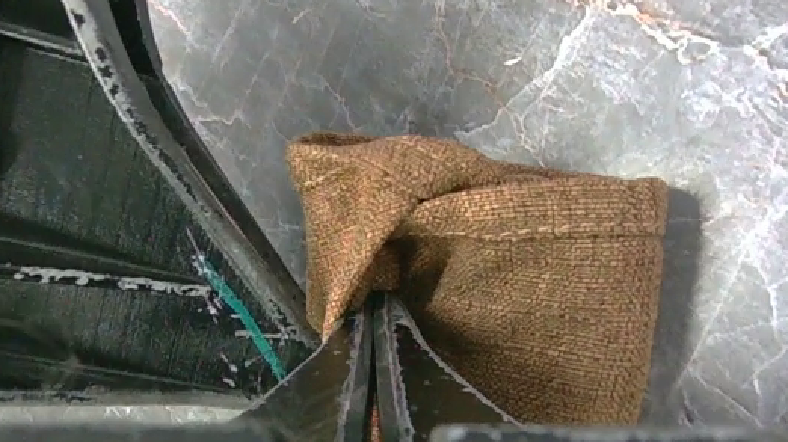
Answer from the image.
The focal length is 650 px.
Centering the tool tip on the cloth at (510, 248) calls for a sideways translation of 0.027 m right.
